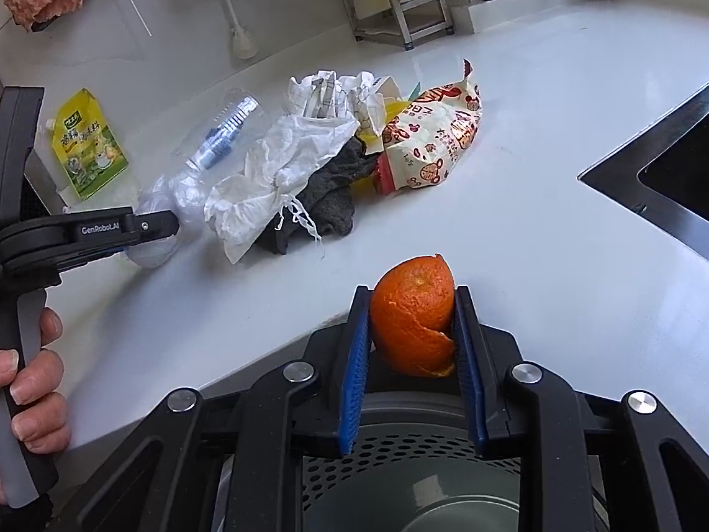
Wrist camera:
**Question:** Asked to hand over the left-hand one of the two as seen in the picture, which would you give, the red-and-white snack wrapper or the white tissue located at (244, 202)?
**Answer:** The white tissue

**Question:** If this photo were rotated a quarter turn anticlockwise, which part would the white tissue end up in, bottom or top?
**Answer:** Bottom

